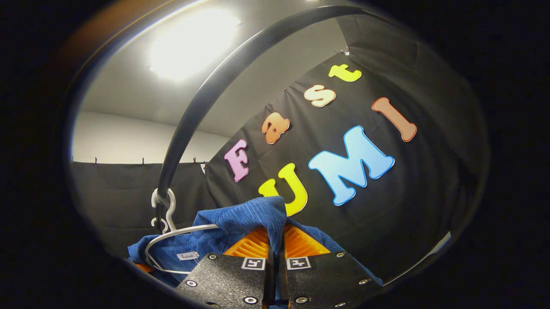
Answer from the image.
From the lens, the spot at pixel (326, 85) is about 72 centimetres away.
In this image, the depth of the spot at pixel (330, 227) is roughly 49 centimetres.
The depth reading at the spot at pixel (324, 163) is 61 centimetres.
